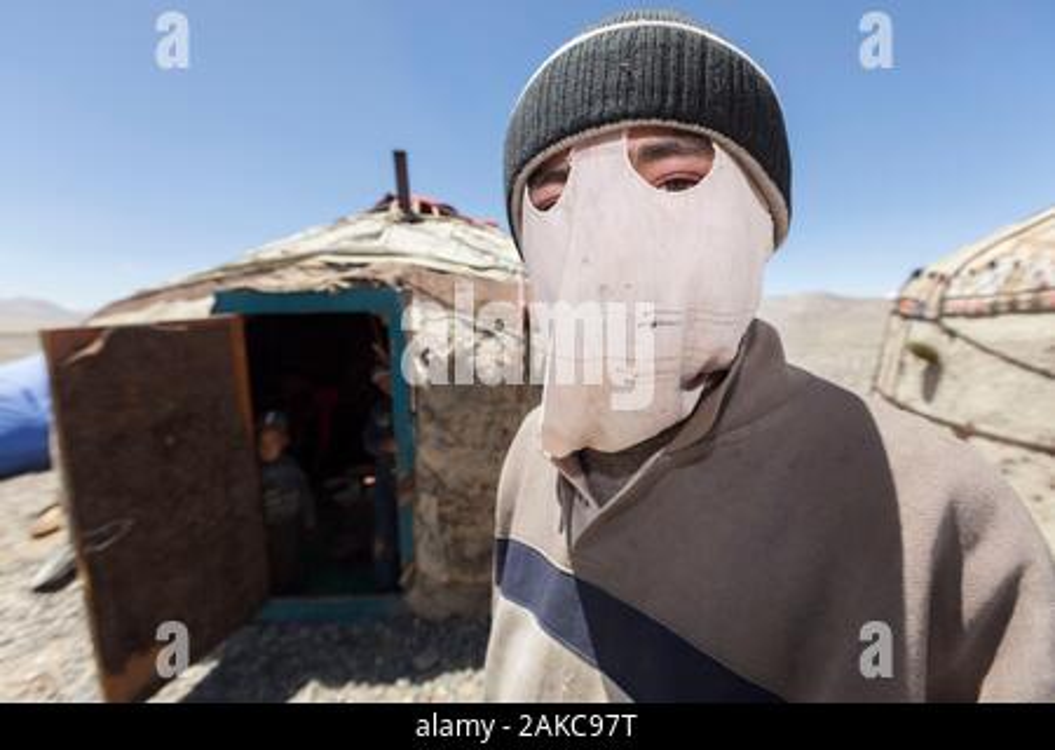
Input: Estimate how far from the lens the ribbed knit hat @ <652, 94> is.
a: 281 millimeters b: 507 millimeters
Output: b
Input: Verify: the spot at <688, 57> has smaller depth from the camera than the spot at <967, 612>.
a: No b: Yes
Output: a
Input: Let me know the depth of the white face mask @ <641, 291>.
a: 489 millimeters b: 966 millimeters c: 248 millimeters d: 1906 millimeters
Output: a
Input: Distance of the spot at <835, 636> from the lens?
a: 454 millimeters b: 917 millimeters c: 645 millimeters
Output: a
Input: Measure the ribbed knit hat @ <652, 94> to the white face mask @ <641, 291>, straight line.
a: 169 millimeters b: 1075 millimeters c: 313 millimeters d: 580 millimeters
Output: a
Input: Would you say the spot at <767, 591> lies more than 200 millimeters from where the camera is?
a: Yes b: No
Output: a
